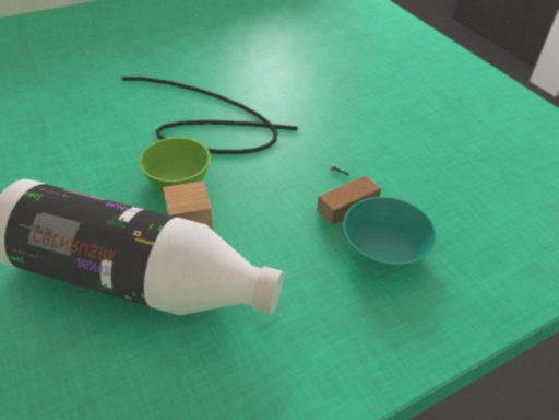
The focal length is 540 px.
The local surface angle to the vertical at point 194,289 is 24°.
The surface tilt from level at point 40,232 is 41°.
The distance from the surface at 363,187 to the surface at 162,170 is 18.4 centimetres.
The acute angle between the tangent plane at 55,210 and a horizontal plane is 10°.
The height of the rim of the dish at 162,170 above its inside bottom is 1.9 centimetres.
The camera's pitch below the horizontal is 45°.
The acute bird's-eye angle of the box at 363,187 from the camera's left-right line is 34°.
